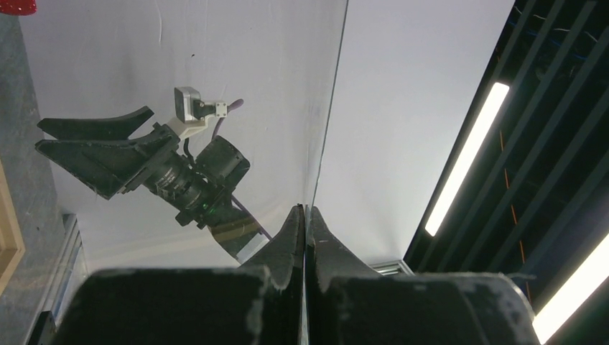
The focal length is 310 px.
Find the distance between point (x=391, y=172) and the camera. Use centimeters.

85.9 cm.

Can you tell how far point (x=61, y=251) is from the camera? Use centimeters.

52.8 cm.

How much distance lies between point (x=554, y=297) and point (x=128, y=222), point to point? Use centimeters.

198.7 cm.

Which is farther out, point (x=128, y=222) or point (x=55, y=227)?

Point (x=128, y=222).

